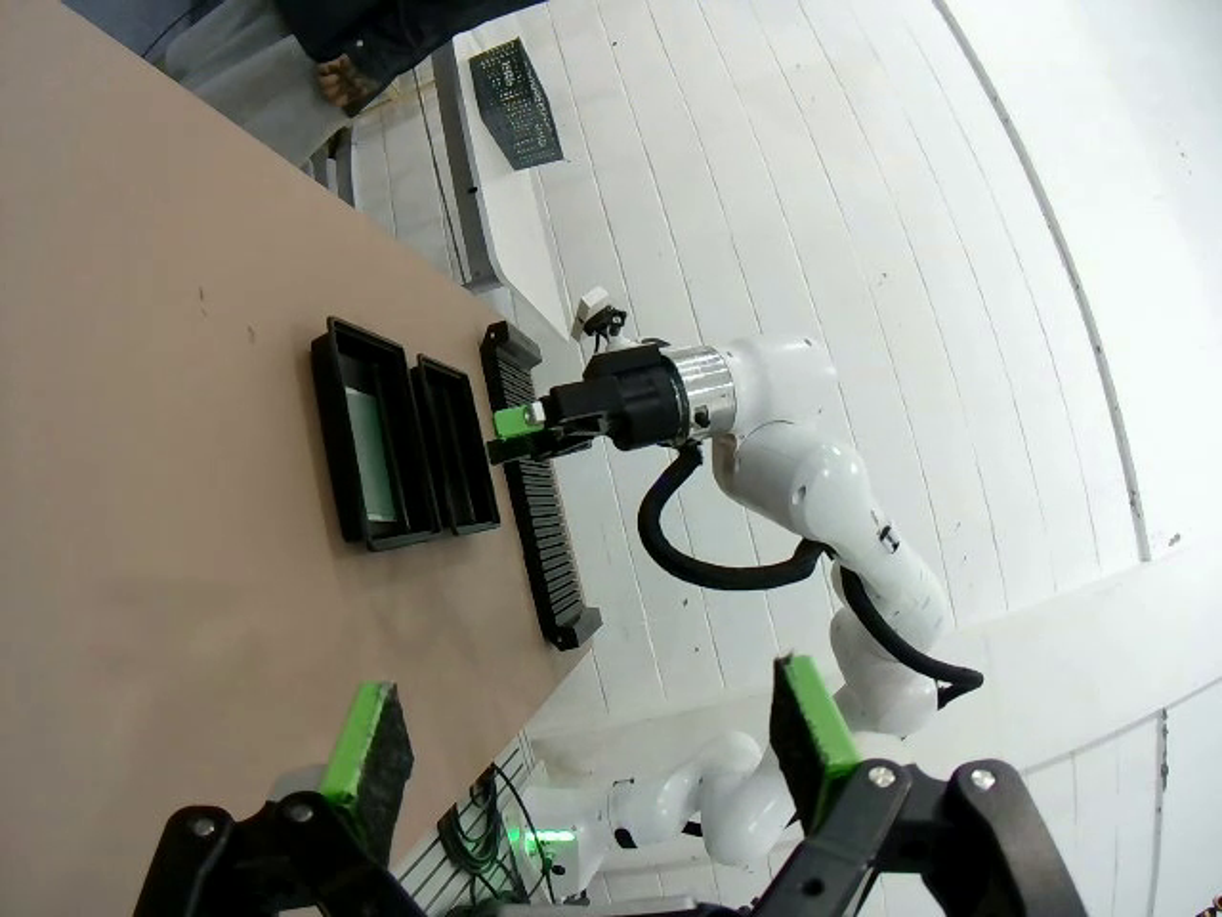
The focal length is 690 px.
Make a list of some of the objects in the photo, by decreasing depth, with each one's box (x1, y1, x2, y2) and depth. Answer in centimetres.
black perforated basket: [470, 38, 563, 170]; 138.1 cm
black slotted rack: [481, 321, 601, 650]; 101.9 cm
black plastic tray: [412, 355, 500, 535]; 75.3 cm
black plastic tray: [311, 317, 441, 550]; 58.5 cm

